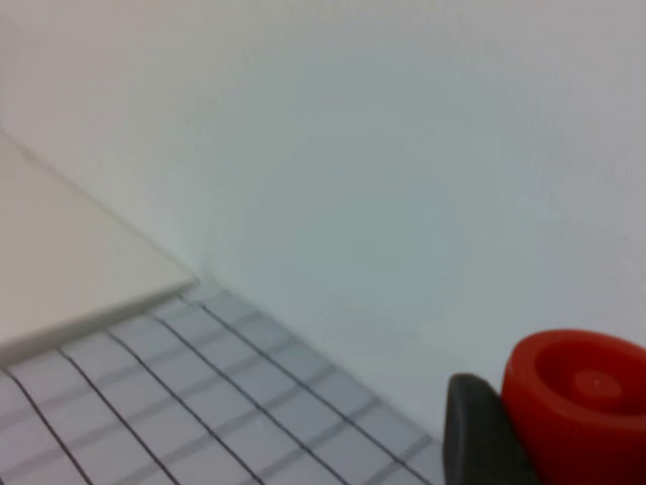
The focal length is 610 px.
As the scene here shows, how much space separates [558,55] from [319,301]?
0.25 metres

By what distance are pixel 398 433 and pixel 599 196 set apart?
21.8 centimetres

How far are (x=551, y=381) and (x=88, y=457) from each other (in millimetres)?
361

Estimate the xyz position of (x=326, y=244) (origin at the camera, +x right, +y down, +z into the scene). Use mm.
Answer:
(8, -4, 447)

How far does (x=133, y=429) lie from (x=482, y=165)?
0.939 feet

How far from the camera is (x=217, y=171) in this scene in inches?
21.11

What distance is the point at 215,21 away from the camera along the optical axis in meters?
0.49

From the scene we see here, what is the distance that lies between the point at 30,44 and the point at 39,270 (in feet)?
1.12

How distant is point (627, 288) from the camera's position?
286 mm

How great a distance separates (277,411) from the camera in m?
0.44

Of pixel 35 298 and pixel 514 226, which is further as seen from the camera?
pixel 35 298

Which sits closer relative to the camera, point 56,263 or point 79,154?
point 56,263

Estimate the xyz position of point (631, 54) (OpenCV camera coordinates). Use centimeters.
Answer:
(13.4, -8.3, 26.1)

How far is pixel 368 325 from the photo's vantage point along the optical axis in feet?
1.42

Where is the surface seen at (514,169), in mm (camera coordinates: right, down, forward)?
(103, -42, 316)

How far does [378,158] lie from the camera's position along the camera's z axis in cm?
38.8

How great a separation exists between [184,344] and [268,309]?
0.252ft

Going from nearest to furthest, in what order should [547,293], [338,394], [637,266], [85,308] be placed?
[637,266]
[547,293]
[338,394]
[85,308]

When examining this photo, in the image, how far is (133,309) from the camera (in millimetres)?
573

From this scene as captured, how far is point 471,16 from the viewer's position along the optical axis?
12.41 inches

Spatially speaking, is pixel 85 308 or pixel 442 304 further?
pixel 85 308

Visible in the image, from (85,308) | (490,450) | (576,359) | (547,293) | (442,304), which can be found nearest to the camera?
(490,450)

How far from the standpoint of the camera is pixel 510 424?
0.307 ft
